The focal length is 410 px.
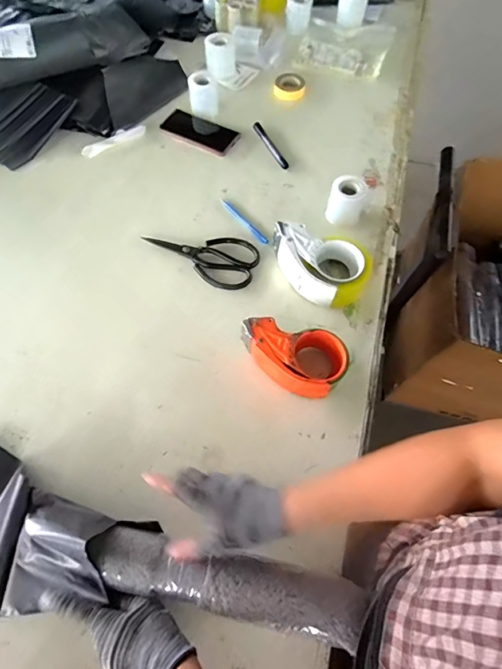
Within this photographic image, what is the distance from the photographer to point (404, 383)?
113.8 centimetres

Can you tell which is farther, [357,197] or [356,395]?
[357,197]

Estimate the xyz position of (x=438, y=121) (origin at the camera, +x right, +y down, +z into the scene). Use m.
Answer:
(0.888, -1.009, 2.017)

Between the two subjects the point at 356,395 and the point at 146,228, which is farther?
the point at 146,228

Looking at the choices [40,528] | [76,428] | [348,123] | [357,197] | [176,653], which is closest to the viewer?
[176,653]

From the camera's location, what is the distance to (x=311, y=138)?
0.856 m

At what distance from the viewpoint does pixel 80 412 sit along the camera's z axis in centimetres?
58.3

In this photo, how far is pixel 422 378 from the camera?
107.7cm

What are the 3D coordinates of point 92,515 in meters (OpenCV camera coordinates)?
(-0.191, 0.218, 0.476)

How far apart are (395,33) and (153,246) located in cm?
77.2

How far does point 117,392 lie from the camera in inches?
23.60

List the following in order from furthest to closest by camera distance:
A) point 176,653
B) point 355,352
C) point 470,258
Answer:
point 470,258 > point 355,352 > point 176,653

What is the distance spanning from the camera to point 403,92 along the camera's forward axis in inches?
36.11

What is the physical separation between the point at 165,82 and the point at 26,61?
11.10 inches

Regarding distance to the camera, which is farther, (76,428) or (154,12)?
(154,12)

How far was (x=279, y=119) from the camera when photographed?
862mm

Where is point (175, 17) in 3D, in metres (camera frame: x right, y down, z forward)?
(-0.173, -0.713, 0.934)

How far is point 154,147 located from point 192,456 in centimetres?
61.6

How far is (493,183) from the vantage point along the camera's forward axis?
1286 millimetres

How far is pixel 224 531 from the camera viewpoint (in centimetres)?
44.3

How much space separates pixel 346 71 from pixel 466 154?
1.427 metres

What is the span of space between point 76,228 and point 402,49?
0.818 meters

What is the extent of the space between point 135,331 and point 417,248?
1.003 meters
